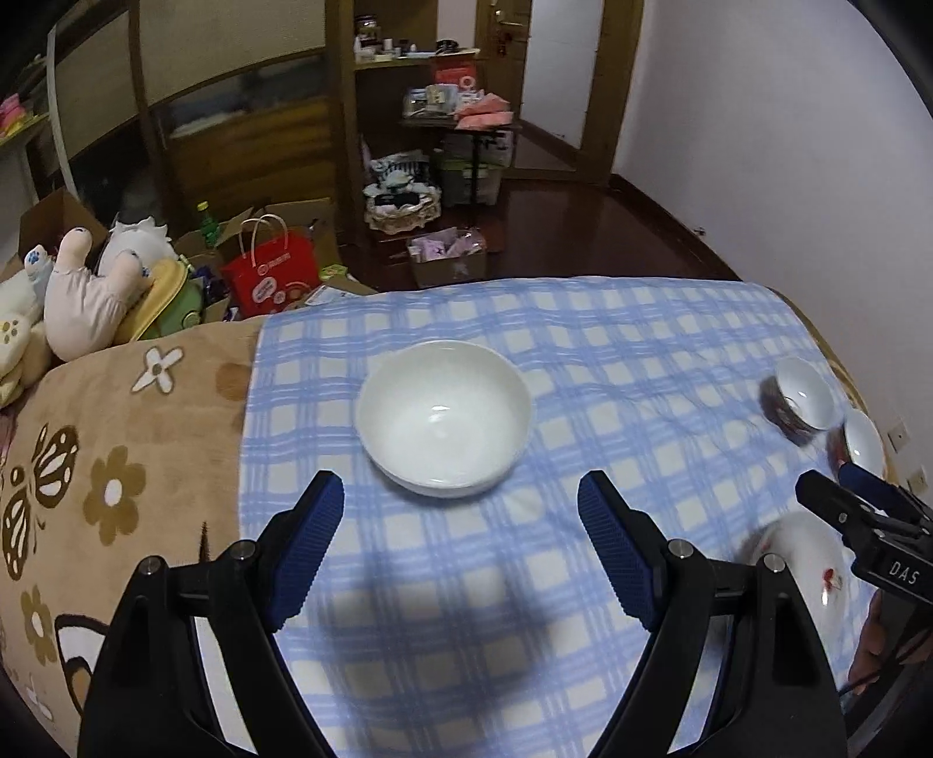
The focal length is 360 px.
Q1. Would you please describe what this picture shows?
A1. A black gripper with blue pads faces a white bowl on a blue and white checked cloth, with more dishes and part of another gripper at the right and a cluttered room behind.

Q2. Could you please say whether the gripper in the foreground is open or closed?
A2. The gripper is open.

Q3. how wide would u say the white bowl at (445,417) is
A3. 13.4 cm

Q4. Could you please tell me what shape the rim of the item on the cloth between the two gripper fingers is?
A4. Its rim is round.

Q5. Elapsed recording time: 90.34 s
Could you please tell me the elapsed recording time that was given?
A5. The elapsed recording time is 90.34 s.

